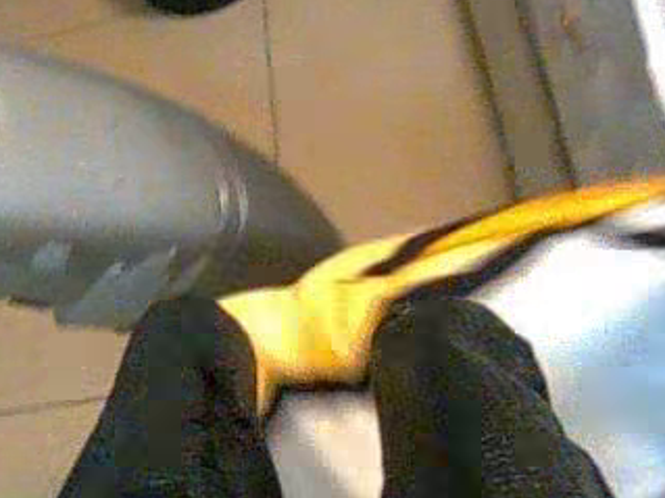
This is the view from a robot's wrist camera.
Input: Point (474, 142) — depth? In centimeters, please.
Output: 92.1cm
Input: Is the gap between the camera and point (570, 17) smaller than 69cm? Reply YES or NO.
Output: YES
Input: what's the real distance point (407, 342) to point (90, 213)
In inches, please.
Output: 8.5in
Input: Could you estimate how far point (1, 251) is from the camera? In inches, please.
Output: 10.4in
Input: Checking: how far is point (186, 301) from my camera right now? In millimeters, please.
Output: 95mm
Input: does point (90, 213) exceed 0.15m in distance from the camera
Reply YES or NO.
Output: YES
